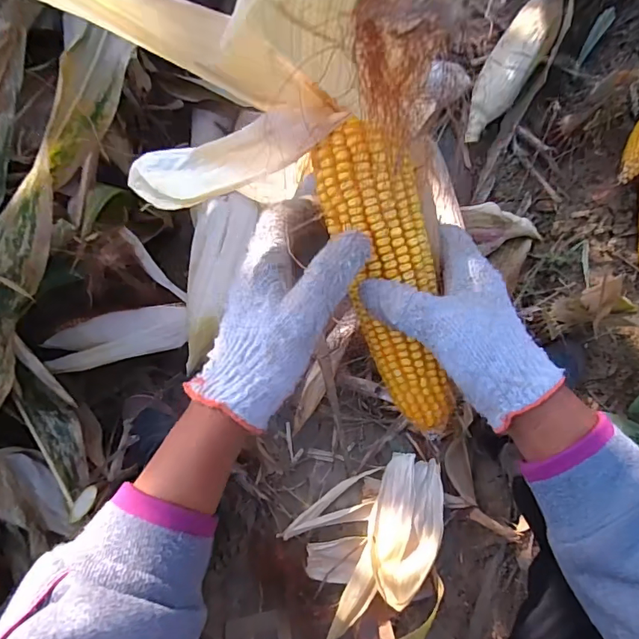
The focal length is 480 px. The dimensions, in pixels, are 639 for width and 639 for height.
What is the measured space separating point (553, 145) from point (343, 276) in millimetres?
676

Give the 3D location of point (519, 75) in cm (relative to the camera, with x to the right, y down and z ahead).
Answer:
(30.2, -36.5, 71.6)

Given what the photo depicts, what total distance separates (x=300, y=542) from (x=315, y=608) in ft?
0.298

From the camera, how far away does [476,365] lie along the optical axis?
0.264 metres

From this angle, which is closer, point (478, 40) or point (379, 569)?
point (379, 569)

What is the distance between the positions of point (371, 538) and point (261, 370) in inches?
19.41

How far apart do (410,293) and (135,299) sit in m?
0.540

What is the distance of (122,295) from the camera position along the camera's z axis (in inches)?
27.99

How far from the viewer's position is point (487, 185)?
76.9cm

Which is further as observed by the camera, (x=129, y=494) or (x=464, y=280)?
(x=464, y=280)

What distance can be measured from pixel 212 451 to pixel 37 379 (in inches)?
18.11

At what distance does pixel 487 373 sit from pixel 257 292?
0.138 meters

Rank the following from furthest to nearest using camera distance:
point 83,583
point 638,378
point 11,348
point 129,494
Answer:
point 638,378
point 11,348
point 129,494
point 83,583

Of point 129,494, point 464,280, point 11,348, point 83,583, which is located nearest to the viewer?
point 83,583

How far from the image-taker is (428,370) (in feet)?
1.002

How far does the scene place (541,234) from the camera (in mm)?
759

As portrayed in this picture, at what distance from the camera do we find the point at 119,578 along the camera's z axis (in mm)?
237

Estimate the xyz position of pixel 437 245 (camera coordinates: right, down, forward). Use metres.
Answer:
(0.078, -0.048, 0.310)

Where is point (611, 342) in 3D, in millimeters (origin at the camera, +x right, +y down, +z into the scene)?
(470, 38, 729)

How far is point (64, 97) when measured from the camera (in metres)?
0.564

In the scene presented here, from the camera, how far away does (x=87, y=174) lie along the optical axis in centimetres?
66.1

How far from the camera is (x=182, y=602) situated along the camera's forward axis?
25.7 centimetres

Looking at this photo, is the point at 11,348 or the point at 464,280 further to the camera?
the point at 11,348
